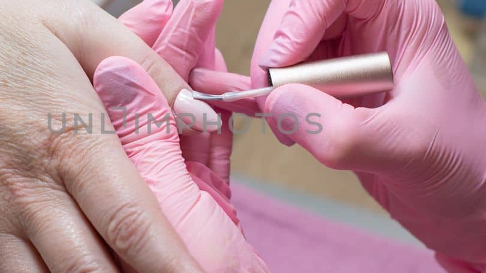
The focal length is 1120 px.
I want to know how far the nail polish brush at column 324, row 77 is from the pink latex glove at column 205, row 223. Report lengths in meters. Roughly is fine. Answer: Approximately 0.09 meters.
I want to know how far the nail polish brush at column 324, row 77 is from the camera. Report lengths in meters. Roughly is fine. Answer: Approximately 0.50 meters.
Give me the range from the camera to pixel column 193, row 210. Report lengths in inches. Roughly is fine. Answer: Approximately 19 inches.
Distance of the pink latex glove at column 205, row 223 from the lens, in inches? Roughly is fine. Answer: Approximately 19 inches.
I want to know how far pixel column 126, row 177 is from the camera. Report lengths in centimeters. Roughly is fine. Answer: Approximately 48 centimeters.
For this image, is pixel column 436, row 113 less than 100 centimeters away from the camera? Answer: Yes.
